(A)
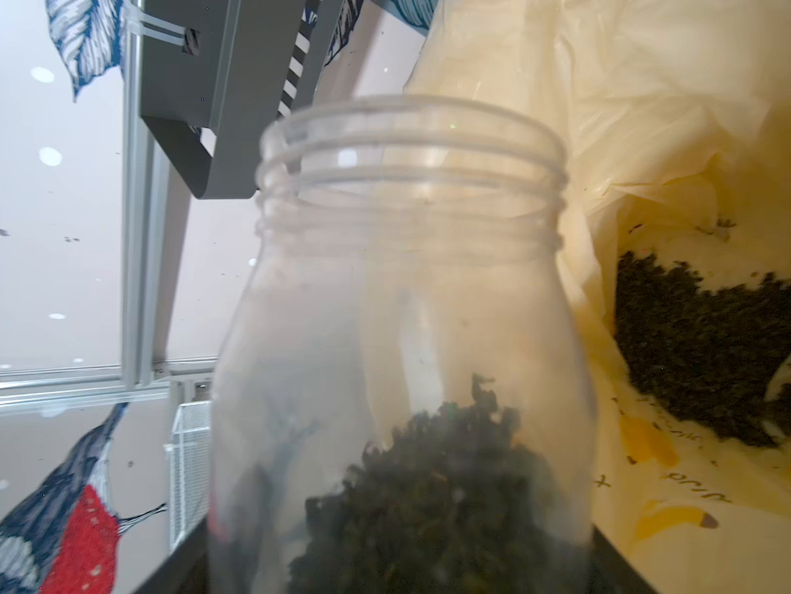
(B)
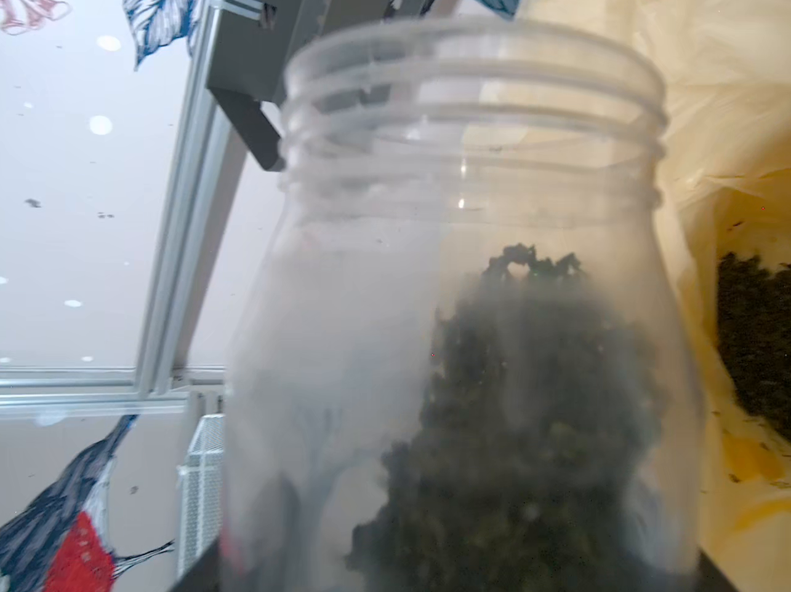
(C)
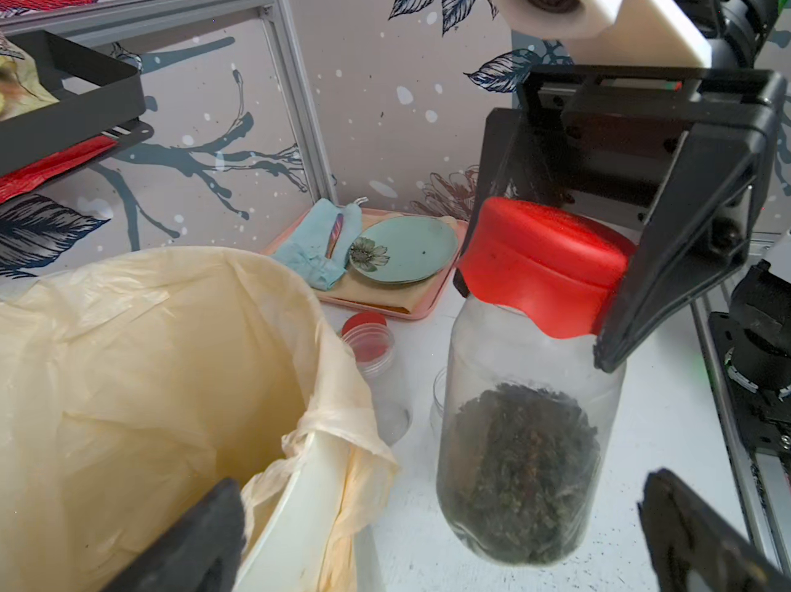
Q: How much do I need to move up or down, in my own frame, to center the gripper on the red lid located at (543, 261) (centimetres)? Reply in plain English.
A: Moving 2.6cm up aligns it.
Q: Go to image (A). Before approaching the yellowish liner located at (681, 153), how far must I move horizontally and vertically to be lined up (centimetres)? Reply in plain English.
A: Approximately 22.0cm to the right and 6.1cm up.
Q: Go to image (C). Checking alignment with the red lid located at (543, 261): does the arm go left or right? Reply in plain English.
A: Right for the red lid located at (543, 261).
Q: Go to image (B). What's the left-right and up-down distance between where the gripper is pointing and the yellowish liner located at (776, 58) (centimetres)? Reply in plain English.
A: Roughly 16.9cm to the right and 7.8cm up.
